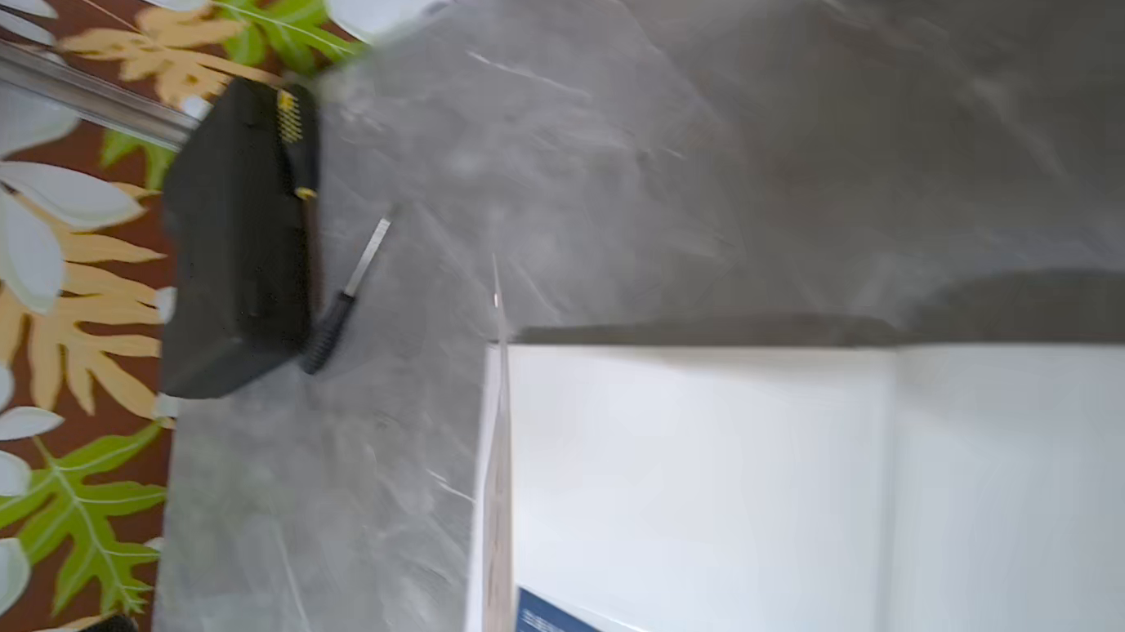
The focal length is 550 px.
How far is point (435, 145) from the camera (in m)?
0.379
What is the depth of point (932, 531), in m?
0.174
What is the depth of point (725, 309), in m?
0.236
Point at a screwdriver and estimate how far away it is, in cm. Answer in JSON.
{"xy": [327, 334], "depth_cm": 43.2}
